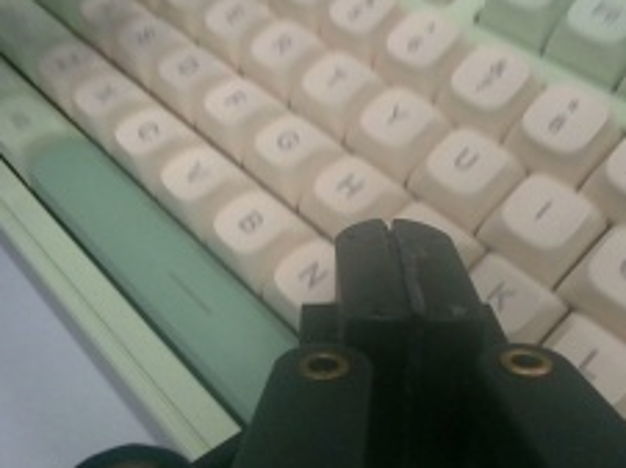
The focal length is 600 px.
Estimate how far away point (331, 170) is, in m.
0.125
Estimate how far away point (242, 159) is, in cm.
13.6
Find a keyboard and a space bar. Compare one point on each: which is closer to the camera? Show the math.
Keyboard: at (184, 103), depth ≈ 14.4 cm
Space bar: at (206, 311), depth ≈ 11.4 cm
Comparison: 11.4 < 14.4
Closer: space bar
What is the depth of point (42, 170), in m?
0.140
